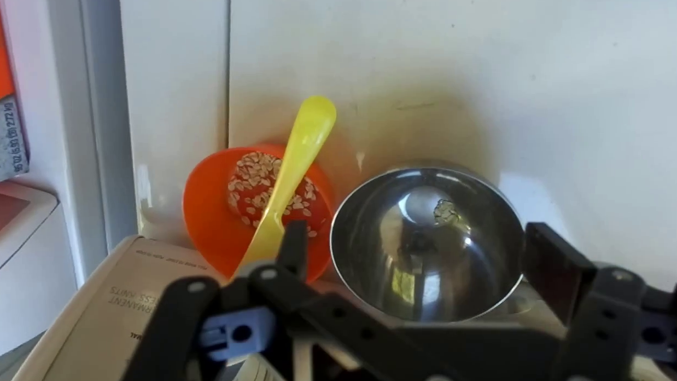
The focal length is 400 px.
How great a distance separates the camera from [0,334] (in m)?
0.365

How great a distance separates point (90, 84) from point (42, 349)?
0.228m

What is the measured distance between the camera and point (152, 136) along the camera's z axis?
1.096 feet

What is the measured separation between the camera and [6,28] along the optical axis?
328mm

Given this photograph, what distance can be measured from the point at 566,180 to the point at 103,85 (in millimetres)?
405

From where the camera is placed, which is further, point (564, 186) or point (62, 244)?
point (62, 244)

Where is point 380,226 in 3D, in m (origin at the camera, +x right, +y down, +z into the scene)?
(0.029, 0.025, 0.279)

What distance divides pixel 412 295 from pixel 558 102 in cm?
15.9

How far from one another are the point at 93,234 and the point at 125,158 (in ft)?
0.282

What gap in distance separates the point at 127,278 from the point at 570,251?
313mm

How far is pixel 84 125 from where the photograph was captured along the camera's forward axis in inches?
14.78

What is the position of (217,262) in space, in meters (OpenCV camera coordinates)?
(-0.096, 0.057, 0.317)

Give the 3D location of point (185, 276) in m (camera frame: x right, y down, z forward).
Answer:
(-0.123, 0.069, 0.323)

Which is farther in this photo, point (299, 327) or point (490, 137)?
point (490, 137)

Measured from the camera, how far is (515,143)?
0.893 ft

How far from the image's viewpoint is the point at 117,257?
1.086ft

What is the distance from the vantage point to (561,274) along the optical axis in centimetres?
13.2

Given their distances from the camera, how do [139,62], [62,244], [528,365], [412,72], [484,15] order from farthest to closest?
[62,244] > [139,62] > [412,72] > [484,15] > [528,365]

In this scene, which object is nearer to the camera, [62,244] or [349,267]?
[349,267]

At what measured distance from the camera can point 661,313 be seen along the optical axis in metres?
0.110

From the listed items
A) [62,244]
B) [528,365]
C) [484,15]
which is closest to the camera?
[528,365]

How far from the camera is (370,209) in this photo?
271 mm

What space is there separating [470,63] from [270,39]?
0.453ft
